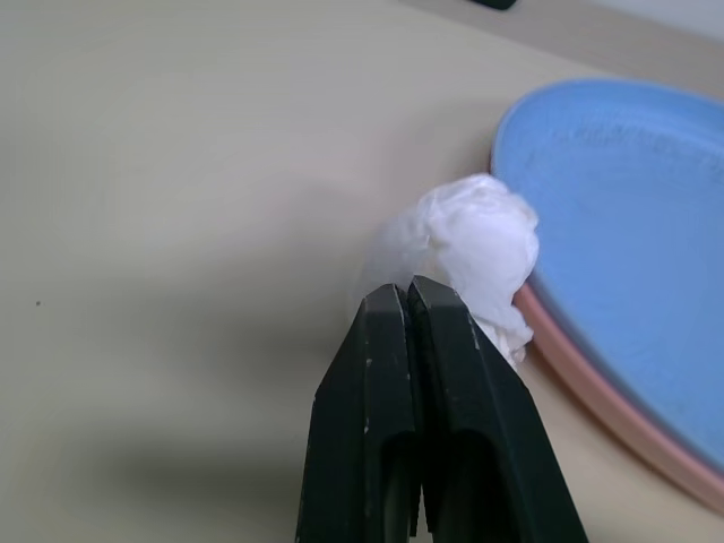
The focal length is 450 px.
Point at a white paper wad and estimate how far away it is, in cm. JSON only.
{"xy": [476, 253], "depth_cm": 10.6}
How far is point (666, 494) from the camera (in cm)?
12.0
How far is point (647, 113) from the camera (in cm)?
22.2
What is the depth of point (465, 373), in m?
0.064
